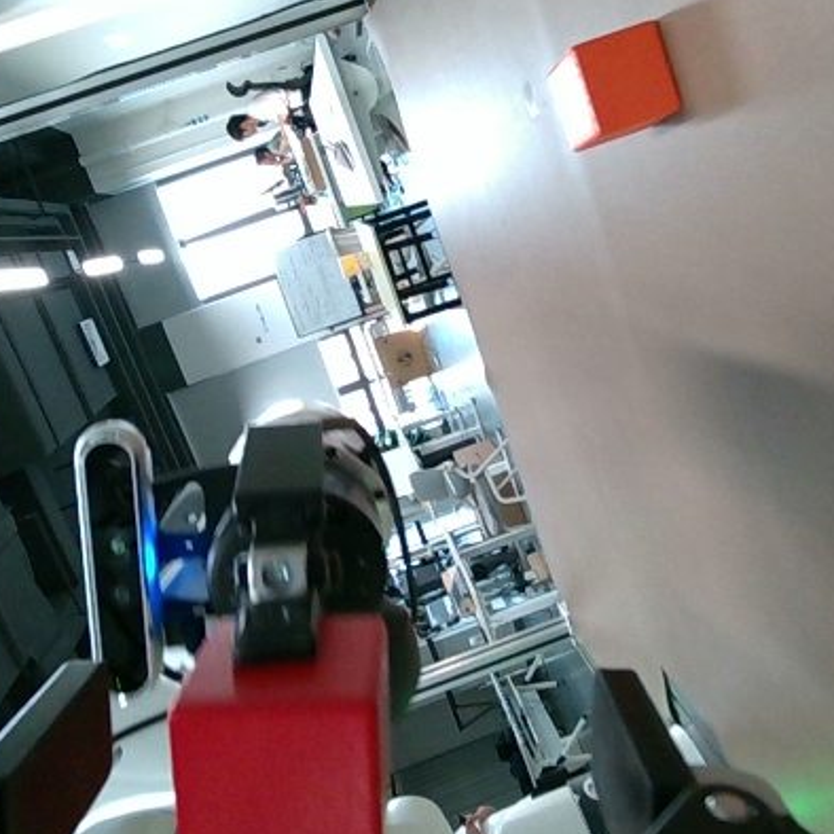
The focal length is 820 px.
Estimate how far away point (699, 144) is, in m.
0.422
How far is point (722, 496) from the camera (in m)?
0.558
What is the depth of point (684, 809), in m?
0.106
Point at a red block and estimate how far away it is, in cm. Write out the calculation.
Position in the image: (278, 744)
Endpoints: (172, 750), (386, 750)
Apparent span = 386 - 172 = 214 px
Real span ~ 5.9 cm
Depth = focal length * real span / apparent span = 820 * 5.9 / 214 = 22.6 cm
